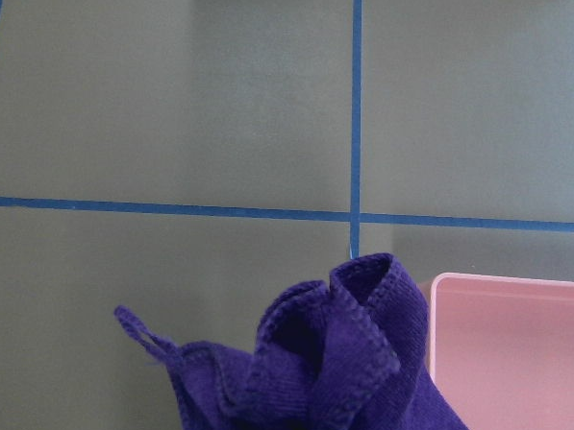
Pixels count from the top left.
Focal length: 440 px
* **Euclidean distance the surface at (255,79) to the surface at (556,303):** 40.6 cm
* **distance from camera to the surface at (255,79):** 49.5 cm
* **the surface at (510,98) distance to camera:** 51.5 cm
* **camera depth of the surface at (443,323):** 45.9 cm
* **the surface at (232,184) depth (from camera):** 47.2 cm
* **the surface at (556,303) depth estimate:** 47.4 cm
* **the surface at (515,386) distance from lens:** 45.4 cm
